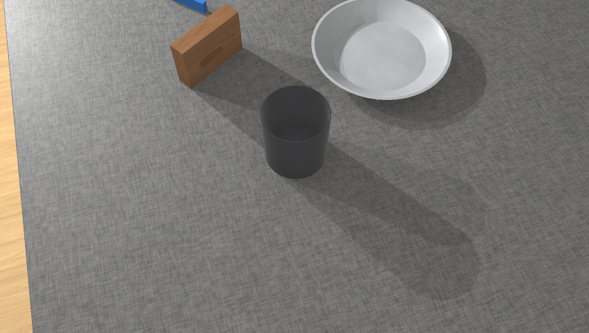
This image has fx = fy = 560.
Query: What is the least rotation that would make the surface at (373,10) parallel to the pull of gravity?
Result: 54 degrees
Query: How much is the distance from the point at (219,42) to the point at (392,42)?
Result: 256 millimetres
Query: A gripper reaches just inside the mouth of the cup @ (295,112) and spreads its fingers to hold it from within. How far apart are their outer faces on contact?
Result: 82 millimetres
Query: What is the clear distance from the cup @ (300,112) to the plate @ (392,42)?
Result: 67 millimetres
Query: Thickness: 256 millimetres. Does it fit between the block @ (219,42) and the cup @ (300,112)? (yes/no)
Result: No
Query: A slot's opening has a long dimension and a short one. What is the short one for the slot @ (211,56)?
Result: 14 millimetres
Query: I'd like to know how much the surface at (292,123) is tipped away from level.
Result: 88 degrees
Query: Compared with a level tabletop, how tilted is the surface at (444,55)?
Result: 40 degrees
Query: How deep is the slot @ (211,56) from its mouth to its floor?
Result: 10 millimetres
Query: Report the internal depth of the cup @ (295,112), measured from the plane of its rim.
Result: 85 millimetres
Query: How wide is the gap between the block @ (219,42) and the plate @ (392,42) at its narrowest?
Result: 102 millimetres
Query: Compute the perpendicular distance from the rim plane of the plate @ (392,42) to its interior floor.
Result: 21 millimetres
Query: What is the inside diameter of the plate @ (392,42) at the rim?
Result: 192 millimetres
